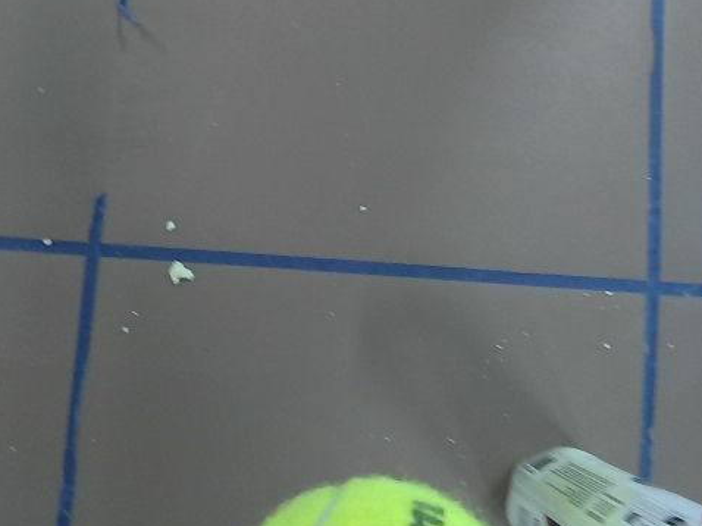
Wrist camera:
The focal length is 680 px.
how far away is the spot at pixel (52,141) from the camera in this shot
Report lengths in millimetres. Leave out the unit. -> 474
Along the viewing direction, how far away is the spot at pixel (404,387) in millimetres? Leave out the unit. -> 481
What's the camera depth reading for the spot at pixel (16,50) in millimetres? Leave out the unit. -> 477
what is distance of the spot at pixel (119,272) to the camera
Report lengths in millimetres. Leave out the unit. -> 471
